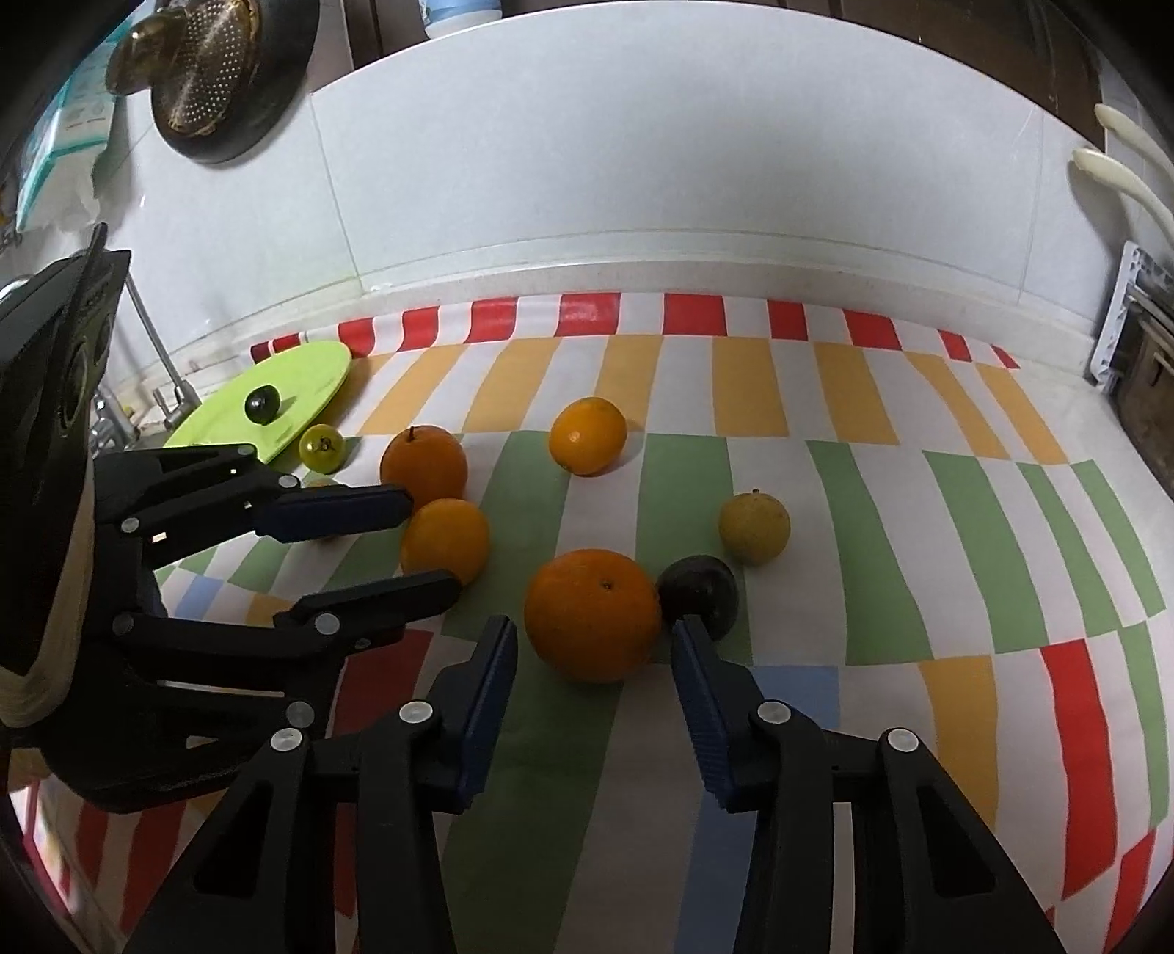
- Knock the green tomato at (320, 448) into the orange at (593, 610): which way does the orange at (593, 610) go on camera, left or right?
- right
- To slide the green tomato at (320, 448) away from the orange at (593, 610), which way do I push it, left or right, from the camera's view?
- left
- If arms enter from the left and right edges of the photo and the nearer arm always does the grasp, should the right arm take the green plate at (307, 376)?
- no
